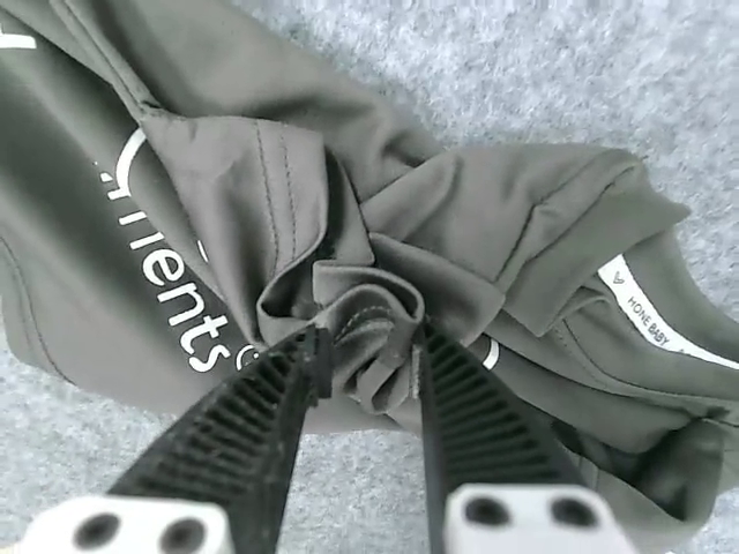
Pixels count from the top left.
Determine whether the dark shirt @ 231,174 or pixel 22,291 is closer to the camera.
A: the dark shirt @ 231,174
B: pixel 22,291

A

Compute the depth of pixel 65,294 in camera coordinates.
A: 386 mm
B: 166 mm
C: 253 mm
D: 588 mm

B

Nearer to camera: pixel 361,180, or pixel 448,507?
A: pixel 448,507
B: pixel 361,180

A

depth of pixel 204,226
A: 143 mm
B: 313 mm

A

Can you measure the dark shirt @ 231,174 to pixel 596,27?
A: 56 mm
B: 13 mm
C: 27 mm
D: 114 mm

D

